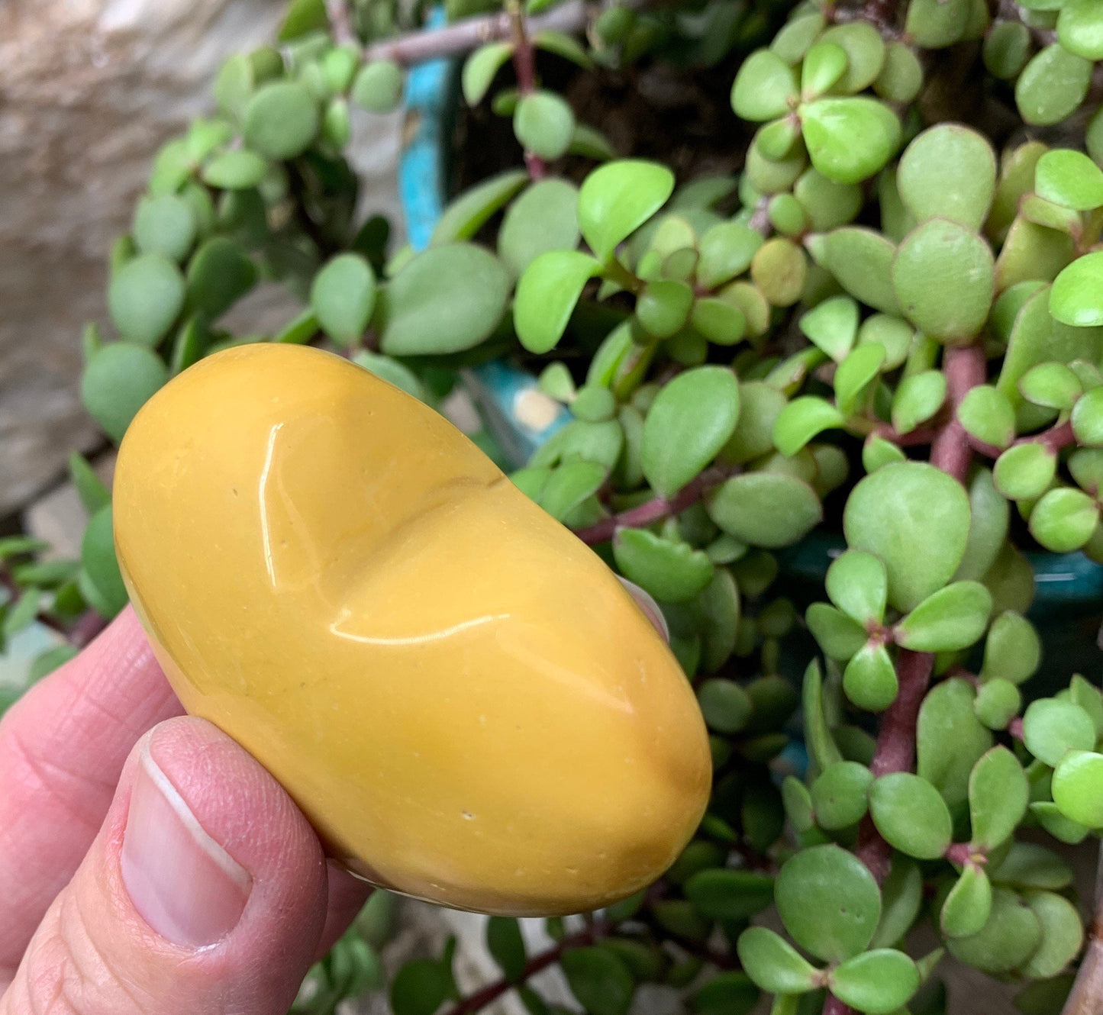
What would a ruler say the light green leaf at pixel (689, 426) is, lengthwise? 17 mm
